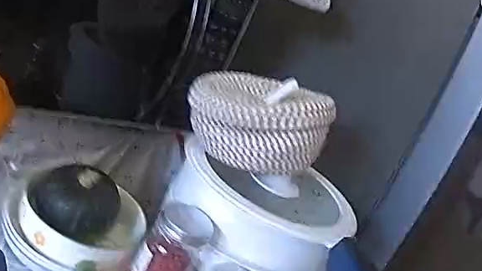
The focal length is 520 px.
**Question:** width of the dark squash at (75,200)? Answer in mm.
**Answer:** Something like 102 mm.

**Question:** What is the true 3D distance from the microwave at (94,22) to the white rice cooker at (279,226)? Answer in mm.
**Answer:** ~337 mm

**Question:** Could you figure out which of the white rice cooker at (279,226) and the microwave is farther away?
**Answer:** Farther: the microwave

